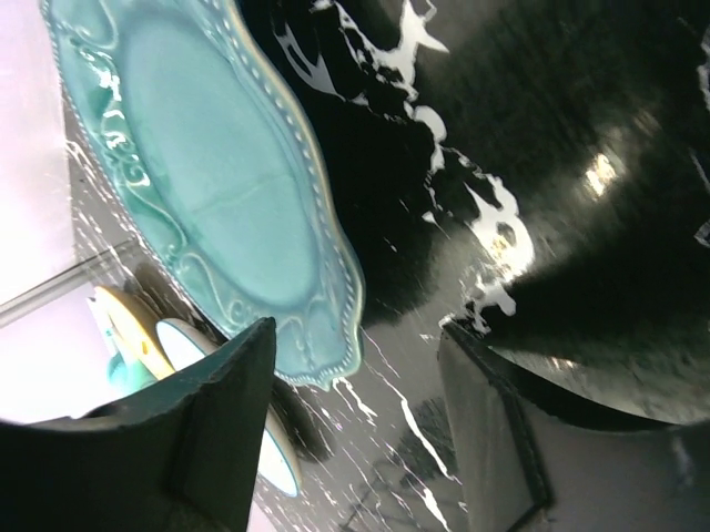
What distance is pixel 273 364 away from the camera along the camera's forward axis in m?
0.14

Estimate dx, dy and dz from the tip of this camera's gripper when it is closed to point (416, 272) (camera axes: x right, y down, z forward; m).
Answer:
(0.021, -0.019, -0.004)

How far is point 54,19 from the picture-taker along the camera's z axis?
7.21 inches

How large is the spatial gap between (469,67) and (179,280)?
0.22 metres

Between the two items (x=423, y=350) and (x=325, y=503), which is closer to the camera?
(x=423, y=350)

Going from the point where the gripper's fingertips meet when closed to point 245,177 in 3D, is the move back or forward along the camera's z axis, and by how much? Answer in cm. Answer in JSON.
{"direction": "forward", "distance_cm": 2.4}

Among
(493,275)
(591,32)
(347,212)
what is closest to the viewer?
(591,32)

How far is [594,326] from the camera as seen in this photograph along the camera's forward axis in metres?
0.11

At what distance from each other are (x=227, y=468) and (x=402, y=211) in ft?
0.28

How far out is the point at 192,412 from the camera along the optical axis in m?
0.07

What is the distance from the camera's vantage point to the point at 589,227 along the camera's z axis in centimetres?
9.6

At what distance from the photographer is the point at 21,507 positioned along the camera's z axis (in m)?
0.04

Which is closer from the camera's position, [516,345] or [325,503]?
[516,345]

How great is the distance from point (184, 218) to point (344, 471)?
0.22m

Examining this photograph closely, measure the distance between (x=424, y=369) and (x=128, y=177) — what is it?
19.4 cm

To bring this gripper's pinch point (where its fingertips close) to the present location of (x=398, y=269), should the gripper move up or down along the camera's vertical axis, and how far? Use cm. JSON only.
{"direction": "up", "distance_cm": 2.0}

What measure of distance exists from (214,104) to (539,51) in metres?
0.12

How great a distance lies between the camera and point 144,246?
1.244 feet

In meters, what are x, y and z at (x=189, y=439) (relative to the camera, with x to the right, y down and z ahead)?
(-0.029, 0.029, 0.073)

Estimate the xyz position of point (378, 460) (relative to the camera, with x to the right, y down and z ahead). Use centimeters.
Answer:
(1.2, 11.5, 26.2)

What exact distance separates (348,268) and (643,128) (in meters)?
0.08

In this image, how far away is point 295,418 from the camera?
0.34m

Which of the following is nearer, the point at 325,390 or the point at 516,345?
the point at 516,345

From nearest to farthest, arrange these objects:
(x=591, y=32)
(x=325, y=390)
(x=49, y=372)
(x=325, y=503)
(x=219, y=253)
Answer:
(x=591, y=32), (x=219, y=253), (x=325, y=390), (x=325, y=503), (x=49, y=372)

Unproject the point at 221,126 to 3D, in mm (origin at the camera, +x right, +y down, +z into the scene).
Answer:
(-52, -55, 165)

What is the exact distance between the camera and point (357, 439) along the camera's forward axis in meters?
0.27

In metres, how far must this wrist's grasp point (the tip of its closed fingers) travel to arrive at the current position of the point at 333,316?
0.008
